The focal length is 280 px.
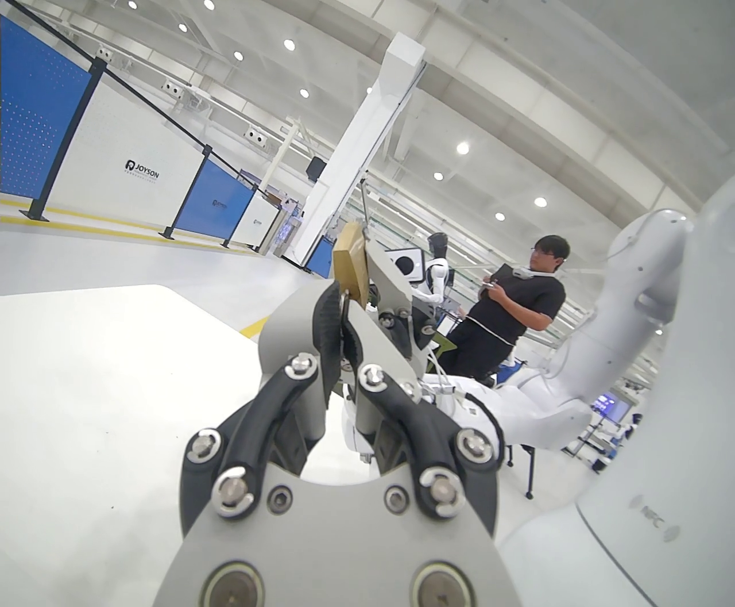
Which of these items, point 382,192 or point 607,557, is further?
point 382,192

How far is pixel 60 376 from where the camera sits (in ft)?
0.99

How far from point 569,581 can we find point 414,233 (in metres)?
7.31

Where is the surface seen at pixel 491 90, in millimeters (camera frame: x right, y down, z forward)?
(2523, -3772, 4569)

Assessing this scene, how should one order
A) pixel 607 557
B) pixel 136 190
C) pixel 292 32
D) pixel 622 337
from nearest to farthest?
pixel 607 557 → pixel 622 337 → pixel 136 190 → pixel 292 32

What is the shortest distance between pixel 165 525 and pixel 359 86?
7606mm

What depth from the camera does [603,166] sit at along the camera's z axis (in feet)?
15.38

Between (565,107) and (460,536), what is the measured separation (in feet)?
22.71

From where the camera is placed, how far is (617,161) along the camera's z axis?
4632mm

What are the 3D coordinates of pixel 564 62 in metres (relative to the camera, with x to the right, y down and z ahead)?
(3.584, -4.034, 4.111)

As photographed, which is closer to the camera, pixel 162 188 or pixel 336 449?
pixel 336 449

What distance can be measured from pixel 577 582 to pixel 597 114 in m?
6.89

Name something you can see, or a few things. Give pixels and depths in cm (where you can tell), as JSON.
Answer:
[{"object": "key", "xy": [345, 296]}, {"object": "brass padlock", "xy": [351, 265], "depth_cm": 16.0}]

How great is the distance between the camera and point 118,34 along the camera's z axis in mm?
5661

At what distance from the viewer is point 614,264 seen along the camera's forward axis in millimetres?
422

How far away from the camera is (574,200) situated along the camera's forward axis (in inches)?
214.01

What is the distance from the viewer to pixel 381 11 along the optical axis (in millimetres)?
4649

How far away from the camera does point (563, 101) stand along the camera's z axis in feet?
14.80
